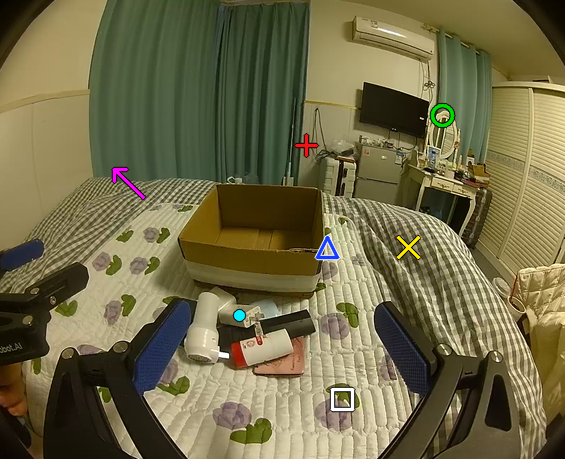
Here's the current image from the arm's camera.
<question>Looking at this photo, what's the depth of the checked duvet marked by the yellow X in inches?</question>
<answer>15.2 inches</answer>
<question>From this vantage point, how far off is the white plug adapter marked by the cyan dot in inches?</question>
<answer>11.2 inches</answer>
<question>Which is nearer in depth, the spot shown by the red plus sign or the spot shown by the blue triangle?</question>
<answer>The spot shown by the blue triangle</answer>
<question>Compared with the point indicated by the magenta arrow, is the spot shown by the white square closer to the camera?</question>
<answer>Yes</answer>
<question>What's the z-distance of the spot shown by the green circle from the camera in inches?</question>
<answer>63.4 inches</answer>
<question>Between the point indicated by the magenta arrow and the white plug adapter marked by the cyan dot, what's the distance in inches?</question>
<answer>48.0 inches</answer>
